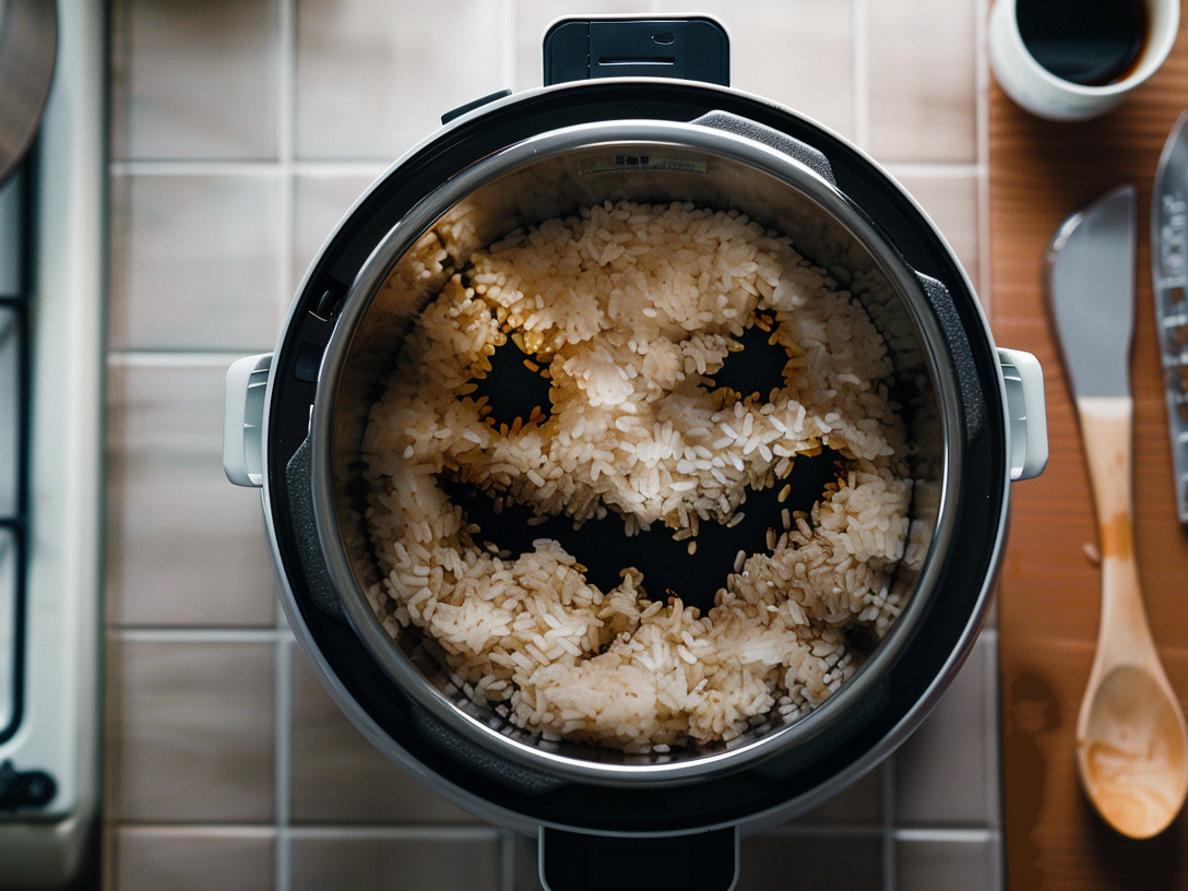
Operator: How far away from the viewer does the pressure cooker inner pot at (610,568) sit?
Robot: About 39cm from the camera.
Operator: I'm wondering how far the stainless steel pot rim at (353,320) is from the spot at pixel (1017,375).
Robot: About 21cm apart.
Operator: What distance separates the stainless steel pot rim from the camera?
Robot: Approximately 32cm.
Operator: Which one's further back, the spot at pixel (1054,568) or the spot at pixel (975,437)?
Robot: My answer is the spot at pixel (1054,568).
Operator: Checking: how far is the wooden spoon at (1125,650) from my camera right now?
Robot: Looks like 41cm.
